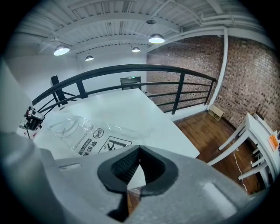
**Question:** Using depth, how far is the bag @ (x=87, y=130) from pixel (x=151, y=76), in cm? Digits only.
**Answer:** 586.2

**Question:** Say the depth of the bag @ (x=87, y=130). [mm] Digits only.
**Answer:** 205

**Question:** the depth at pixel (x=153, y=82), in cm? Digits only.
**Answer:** 82.1

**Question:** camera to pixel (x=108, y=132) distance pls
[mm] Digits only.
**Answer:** 203

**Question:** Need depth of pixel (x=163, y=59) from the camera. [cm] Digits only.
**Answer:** 311.4

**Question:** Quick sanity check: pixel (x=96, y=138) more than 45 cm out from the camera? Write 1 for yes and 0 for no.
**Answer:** 0

